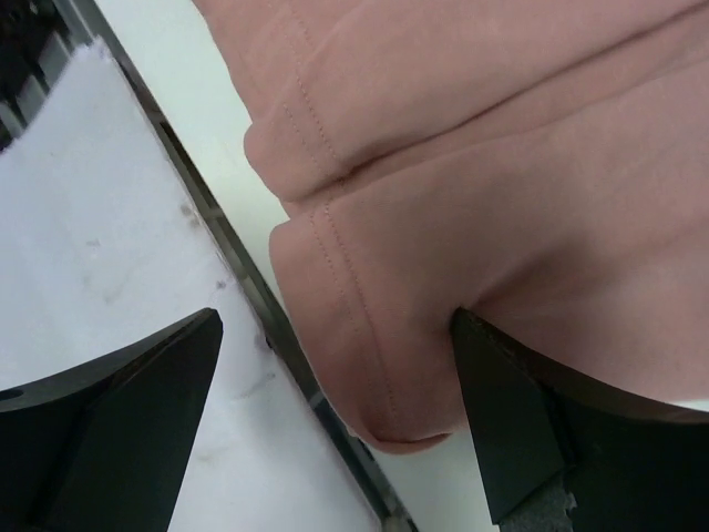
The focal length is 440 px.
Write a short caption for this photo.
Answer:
Gripper at a folded pink cloth
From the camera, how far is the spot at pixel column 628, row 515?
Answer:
Approximately 2.4 inches.
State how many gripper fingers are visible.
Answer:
Two gripper fingers are visible.
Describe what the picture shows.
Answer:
Two dark gripper fingers reach toward a pinkish piece of fabric with stitched hems, lying on a pale surface beside another white surface.
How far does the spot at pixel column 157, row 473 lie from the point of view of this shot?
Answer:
Close to 4.1 inches.
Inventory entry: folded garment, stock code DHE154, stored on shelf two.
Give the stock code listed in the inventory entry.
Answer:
The stock code is DHE154.
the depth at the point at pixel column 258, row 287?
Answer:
I'd estimate 7.4 inches.
